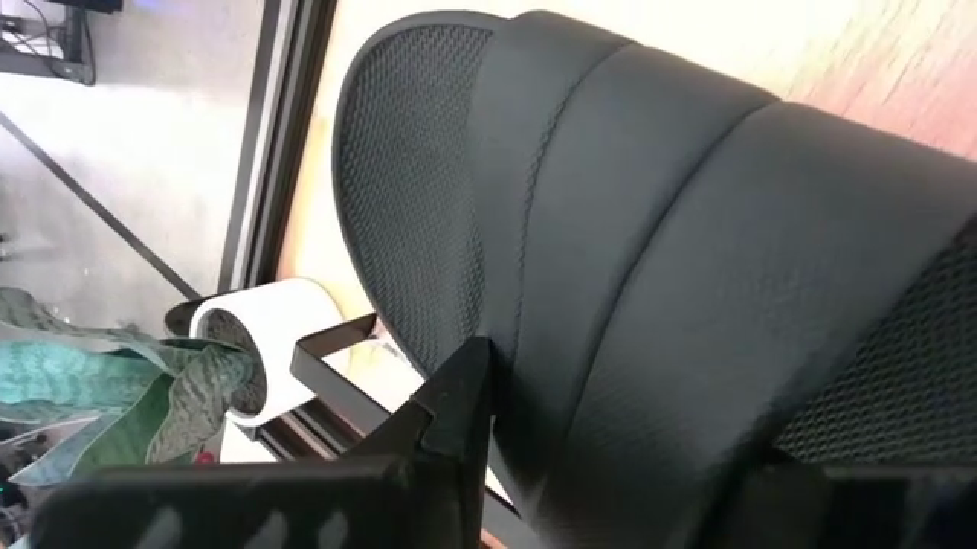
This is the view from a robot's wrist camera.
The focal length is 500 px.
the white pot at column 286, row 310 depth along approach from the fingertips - 23 cm
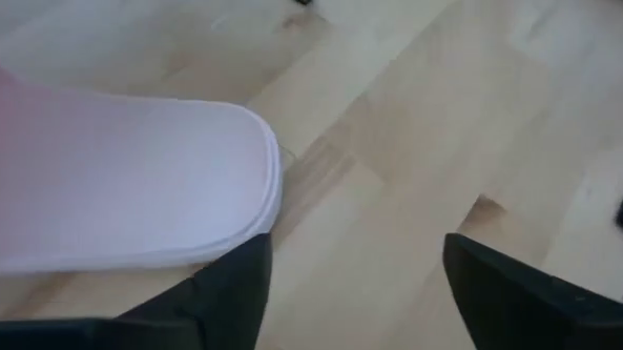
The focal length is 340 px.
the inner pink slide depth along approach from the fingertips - 5 cm
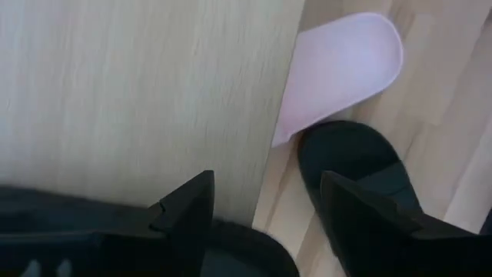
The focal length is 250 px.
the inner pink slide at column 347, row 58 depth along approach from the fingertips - 15 cm
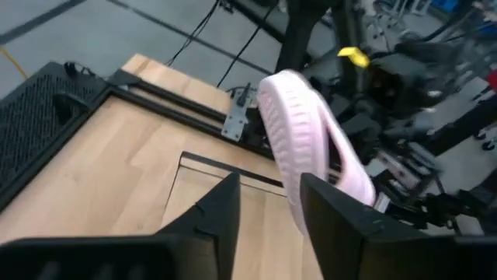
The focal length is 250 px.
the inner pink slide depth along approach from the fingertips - 5 cm
